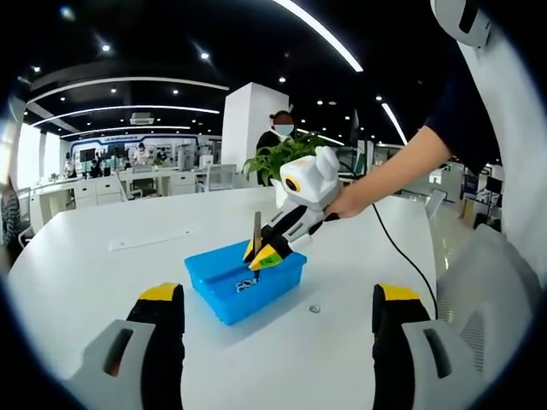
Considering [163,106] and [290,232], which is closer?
[290,232]

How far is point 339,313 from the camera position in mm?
218

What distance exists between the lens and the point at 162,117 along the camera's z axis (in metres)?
4.547

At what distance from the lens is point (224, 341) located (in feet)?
0.538

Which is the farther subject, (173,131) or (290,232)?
(173,131)

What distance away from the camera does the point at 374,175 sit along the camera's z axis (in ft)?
0.849

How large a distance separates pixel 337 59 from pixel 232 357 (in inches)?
139.41

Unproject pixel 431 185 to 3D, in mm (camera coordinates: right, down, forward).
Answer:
(4972, -638, 4212)

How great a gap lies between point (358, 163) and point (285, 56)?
2305mm

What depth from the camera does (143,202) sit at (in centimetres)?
74.1

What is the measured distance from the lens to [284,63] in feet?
8.348

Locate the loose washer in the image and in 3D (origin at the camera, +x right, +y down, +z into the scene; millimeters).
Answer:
(315, 308), at (58, 153, 233)

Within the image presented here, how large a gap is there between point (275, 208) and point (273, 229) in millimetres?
517

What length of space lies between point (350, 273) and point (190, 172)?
2.660 meters

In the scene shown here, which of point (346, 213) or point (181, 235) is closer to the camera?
point (346, 213)

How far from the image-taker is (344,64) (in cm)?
228.5

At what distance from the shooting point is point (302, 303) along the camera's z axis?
24.4cm

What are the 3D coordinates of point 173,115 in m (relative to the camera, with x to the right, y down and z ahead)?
(-3.323, -2.879, 4.565)
